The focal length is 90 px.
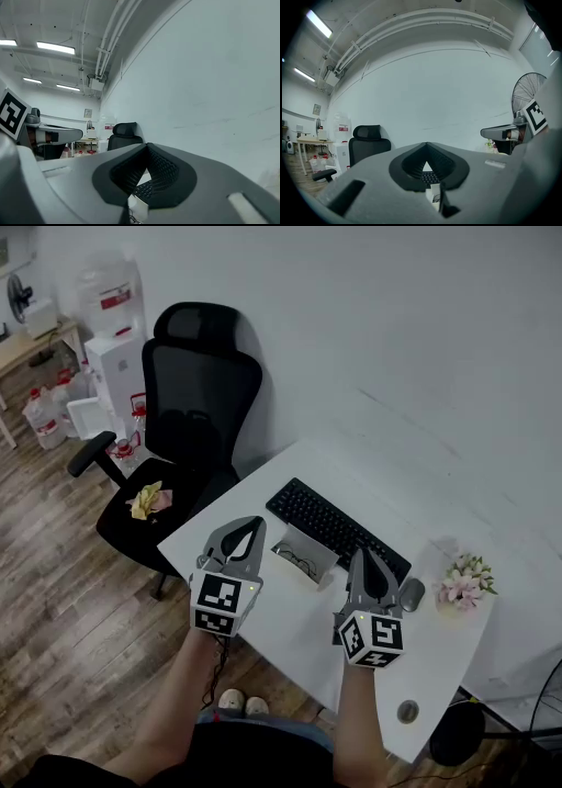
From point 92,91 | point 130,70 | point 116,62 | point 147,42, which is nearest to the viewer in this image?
point 147,42

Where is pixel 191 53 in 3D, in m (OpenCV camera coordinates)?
(0.328, -0.375, 0.421)

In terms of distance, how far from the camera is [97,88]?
3.47 metres

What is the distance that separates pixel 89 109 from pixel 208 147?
5465 millimetres

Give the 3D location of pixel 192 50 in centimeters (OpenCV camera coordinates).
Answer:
(33.5, -39.4, 41.2)

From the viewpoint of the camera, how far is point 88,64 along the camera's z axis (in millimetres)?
2711

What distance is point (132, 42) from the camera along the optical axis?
1.46 metres

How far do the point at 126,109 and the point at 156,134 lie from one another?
70.7 centimetres

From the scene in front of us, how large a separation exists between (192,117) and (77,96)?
5.69 m

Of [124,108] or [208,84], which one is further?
[124,108]

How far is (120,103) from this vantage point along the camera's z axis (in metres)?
1.51

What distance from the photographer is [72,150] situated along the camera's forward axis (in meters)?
3.08

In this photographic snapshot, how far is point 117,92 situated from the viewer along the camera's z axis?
5.896 ft

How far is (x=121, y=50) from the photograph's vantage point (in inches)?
84.39

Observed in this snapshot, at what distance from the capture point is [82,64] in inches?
98.17

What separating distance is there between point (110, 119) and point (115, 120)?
0.10 meters

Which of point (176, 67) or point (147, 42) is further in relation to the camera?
point (147, 42)

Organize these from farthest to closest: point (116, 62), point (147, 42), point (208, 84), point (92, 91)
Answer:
point (92, 91)
point (116, 62)
point (147, 42)
point (208, 84)

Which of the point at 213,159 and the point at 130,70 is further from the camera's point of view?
the point at 130,70

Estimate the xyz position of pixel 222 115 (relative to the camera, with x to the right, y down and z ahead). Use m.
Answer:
(0.362, 0.027, 0.282)

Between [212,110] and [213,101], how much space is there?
44mm

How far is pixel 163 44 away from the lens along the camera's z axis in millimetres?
654

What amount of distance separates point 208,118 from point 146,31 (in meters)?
1.45
